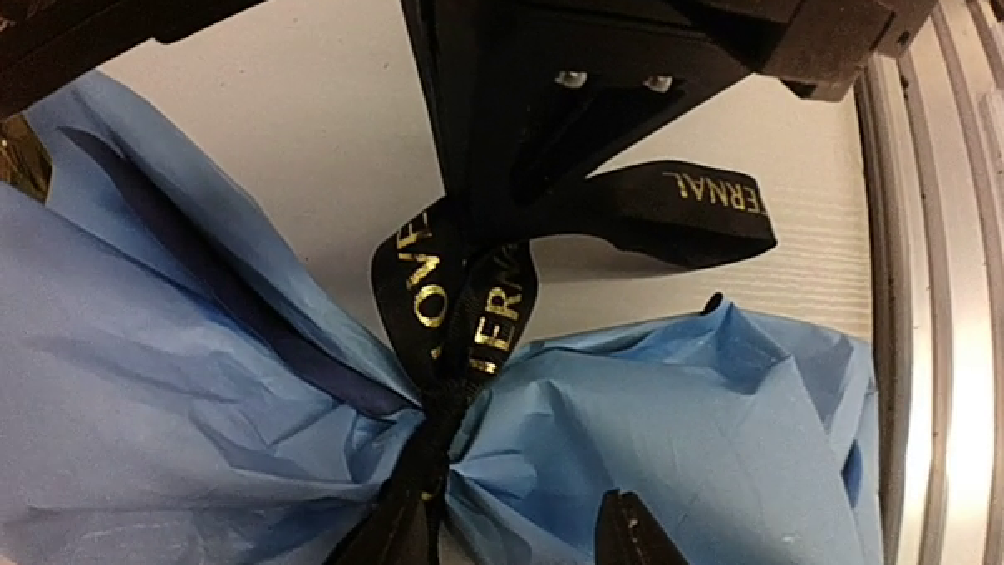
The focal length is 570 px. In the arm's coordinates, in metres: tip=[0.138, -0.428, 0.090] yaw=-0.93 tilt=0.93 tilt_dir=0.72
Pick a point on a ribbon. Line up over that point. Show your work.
Ribbon: pixel (474, 321)
Spot straight below the gripper: (531, 511)
Offset right in the picture ≈ -0.012 m
Offset up in the picture ≈ 0.044 m
Picture right, in the arm's axes = (cos(yaw), sin(yaw)) = (cos(-0.93), sin(-0.93)) = (0.598, -0.802)
Picture up, in the arm's axes = (-sin(yaw), cos(yaw)) = (0.802, 0.598)
Move = offset right × picture right + offset up × picture up = -0.012 × (0.598, -0.802) + 0.044 × (0.802, 0.598) = (0.028, 0.036) m
Target = tip + move = (0.138, -0.428) + (0.028, 0.036) = (0.166, -0.392) m
Length of the move = √(0.028² + 0.036²) = 0.046 m
Lined up before the move (within 0.02 m)? 0.046 ≥ 0.02, so no
